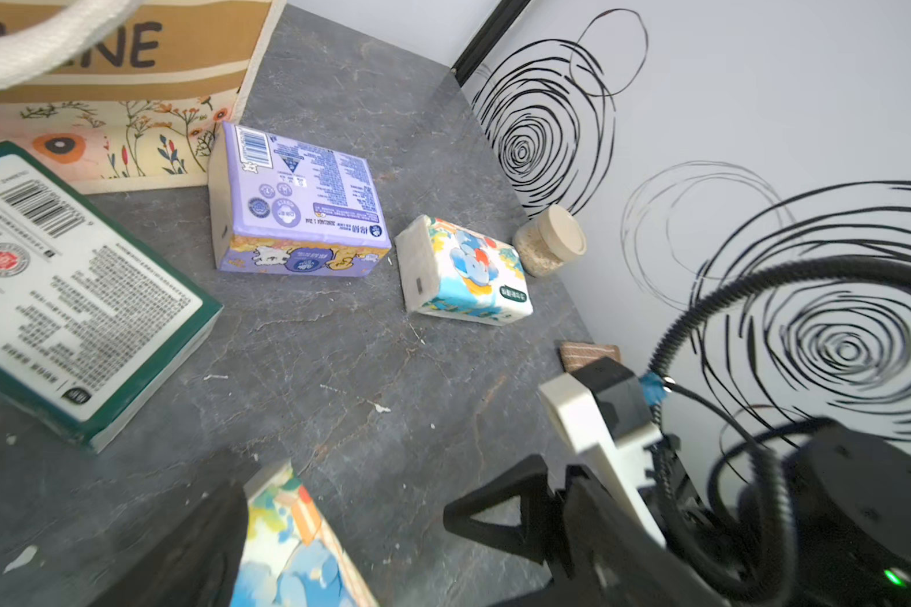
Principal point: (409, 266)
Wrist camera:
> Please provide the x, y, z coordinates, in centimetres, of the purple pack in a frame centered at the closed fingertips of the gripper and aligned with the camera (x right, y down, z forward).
(-8.4, -9.1, 20.1)
